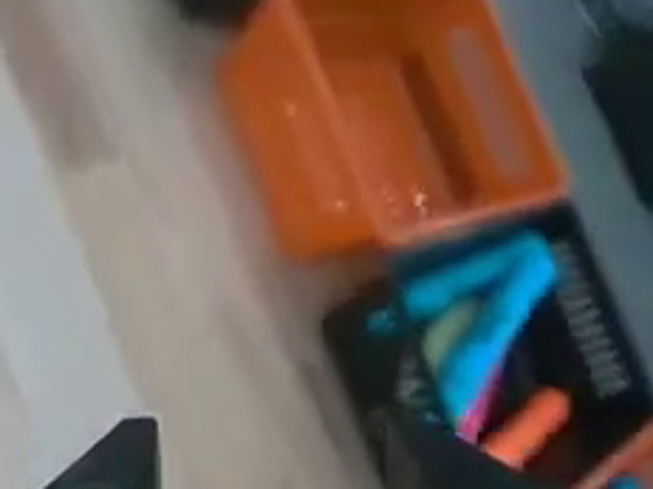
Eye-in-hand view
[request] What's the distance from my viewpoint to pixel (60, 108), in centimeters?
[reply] 32.3 centimeters
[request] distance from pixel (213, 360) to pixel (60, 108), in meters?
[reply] 0.107 meters
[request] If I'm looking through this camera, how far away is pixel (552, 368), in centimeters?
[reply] 46.1 centimeters
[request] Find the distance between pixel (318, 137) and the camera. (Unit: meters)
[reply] 0.345 meters
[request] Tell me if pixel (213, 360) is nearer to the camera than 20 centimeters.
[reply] no
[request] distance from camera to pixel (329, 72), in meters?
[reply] 0.440 meters
